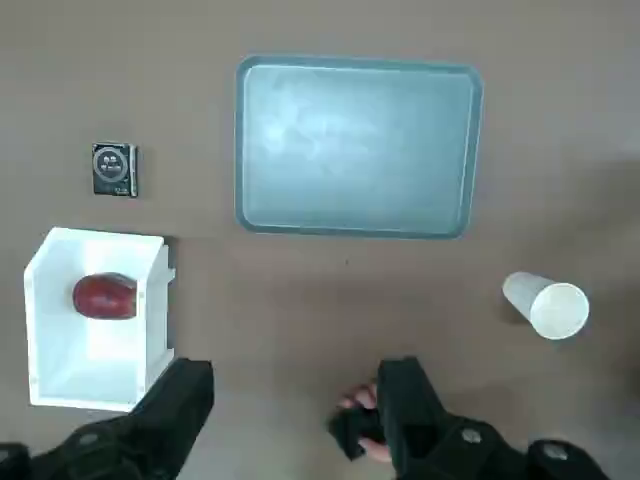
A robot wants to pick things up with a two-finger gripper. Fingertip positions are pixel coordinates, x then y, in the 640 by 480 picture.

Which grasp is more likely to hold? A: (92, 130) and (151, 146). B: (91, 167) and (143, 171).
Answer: B

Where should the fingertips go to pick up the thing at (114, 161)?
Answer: [[88, 174], [147, 165]]

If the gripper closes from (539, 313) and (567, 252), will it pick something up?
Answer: No

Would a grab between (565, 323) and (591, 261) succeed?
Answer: No

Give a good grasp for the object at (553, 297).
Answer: [[527, 332], [567, 276]]

